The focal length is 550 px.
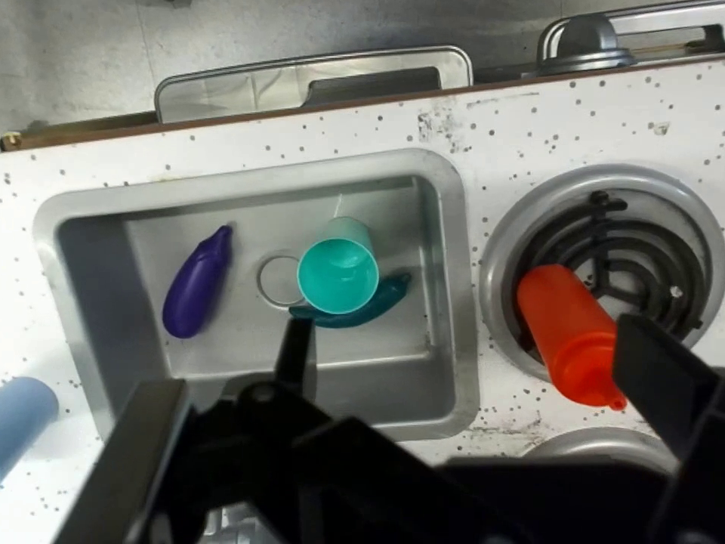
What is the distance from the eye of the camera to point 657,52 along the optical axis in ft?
1.262

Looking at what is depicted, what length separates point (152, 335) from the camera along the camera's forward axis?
425mm

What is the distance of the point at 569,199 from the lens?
0.292 metres

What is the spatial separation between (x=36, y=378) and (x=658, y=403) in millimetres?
373

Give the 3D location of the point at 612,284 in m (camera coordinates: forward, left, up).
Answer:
(0.306, -0.140, -0.007)

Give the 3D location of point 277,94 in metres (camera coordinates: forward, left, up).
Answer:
(0.423, 0.064, 0.135)

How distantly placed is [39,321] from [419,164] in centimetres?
25.8

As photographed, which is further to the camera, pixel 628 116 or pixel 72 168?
pixel 72 168

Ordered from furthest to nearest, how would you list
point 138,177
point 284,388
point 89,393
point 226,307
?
1. point 226,307
2. point 89,393
3. point 138,177
4. point 284,388

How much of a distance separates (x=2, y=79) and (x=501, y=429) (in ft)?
3.037

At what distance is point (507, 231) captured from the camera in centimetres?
30.1

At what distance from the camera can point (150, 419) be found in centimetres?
10.3

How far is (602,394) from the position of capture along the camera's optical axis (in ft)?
0.722

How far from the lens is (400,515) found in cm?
7.5

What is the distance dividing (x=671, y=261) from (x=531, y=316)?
0.085m

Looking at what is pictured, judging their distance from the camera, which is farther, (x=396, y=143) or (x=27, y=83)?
(x=27, y=83)

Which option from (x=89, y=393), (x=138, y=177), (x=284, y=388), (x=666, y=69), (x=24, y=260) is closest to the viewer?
(x=284, y=388)

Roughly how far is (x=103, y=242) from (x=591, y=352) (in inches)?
12.39

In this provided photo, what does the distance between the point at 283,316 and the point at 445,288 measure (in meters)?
0.142

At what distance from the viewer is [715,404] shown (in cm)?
10.8

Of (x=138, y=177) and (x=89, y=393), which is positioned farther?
(x=89, y=393)

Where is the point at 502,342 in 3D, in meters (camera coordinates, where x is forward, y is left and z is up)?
(0.327, -0.083, -0.042)

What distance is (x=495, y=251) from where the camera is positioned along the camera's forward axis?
30.6 cm
